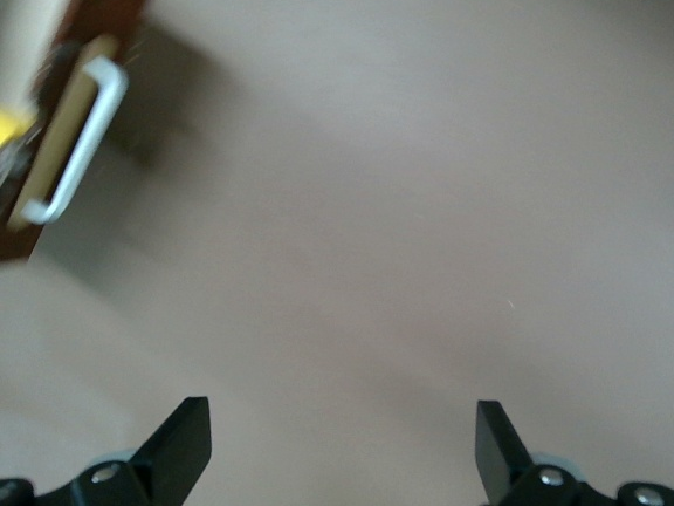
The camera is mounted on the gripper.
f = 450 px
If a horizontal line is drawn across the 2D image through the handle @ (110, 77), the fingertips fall below it.
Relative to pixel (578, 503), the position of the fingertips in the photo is higher.
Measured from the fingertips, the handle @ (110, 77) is 17.0 in away.
